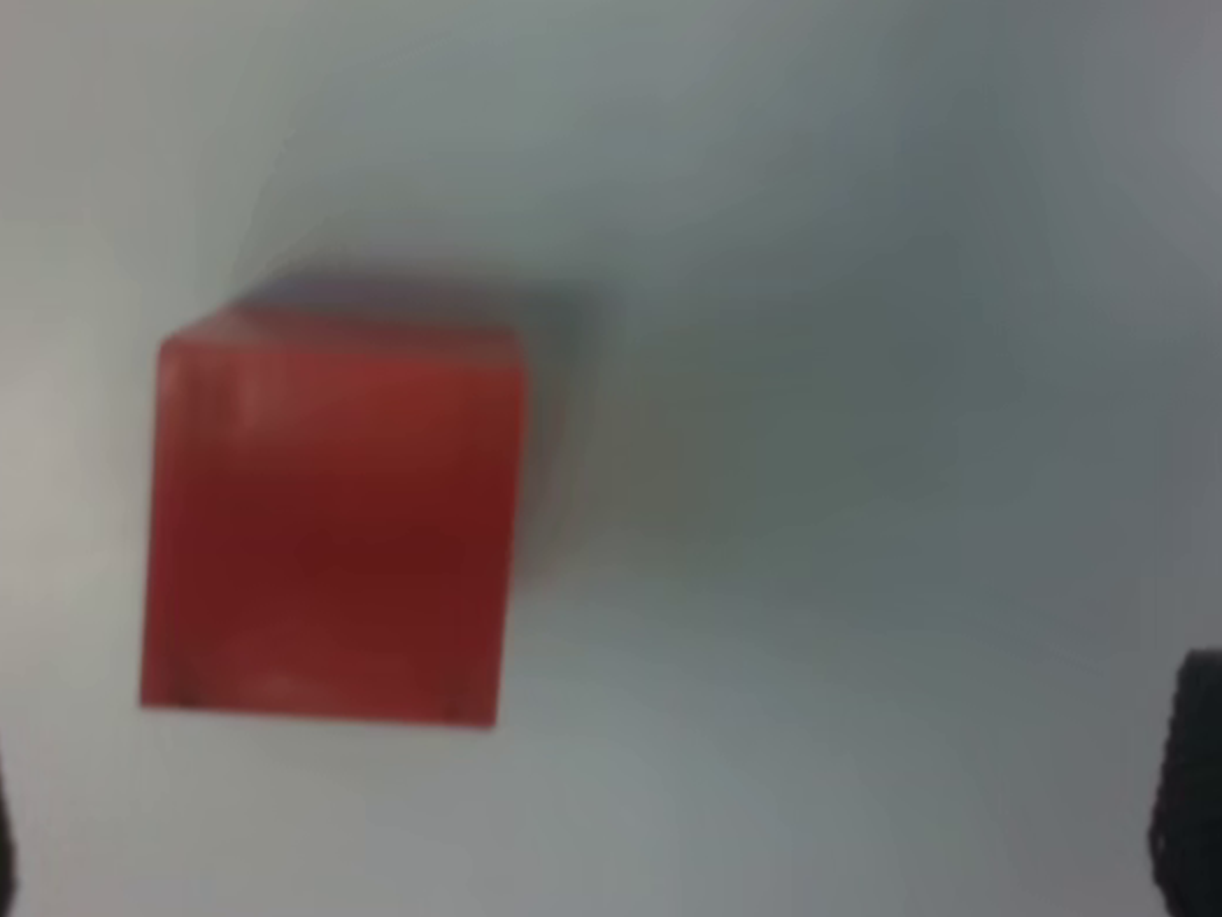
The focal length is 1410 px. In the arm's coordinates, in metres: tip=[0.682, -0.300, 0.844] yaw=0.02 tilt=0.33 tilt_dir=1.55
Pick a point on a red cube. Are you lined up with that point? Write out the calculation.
Red cube: pixel (336, 459)
Where the gripper would land: (525, 642)
Error right in the image: about -0.021 m
Error up in the image: about 0.020 m
Image right, in the arm's axes = (cos(yaw), sin(yaw)) = (cos(0.02), sin(0.02)) = (1.000, 0.020)
Image up, in the arm's axes = (-sin(yaw), cos(yaw)) = (-0.020, 1.000)
Move = error right * image right + error up * image up = -0.021 * (1.000, 0.020) + 0.020 * (-0.020, 1.000) = (-0.021, 0.020) m
Goal = tip + move = (0.682, -0.300) + (-0.021, 0.020) = (0.661, -0.280) m
Distance to move = sqrt((-0.021)^2 + 0.020^2) = 0.029 m
Lined up (within 0.02 m)? 0.029 >= 0.02, so no
